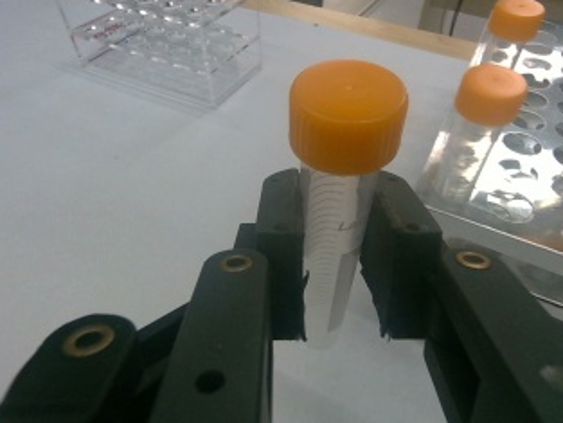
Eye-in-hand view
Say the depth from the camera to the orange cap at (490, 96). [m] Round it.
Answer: 0.12 meters.
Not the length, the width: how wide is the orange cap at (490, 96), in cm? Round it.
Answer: 2 centimeters.
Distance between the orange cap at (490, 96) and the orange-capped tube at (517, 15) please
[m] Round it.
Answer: 0.07 meters.
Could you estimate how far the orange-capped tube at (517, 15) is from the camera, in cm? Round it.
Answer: 17 centimeters.
